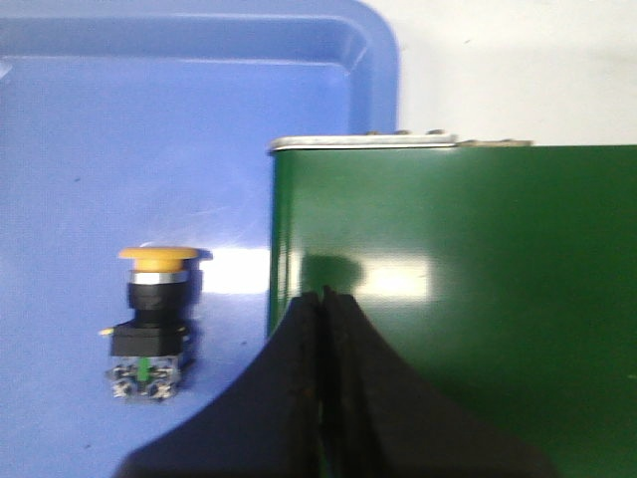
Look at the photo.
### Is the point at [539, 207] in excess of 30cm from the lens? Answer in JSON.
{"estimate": false}

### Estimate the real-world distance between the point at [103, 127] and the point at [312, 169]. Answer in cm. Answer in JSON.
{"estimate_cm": 14.3}

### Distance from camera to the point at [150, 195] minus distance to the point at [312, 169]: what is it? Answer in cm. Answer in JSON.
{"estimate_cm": 6.8}

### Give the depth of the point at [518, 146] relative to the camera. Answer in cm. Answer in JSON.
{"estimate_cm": 20.7}

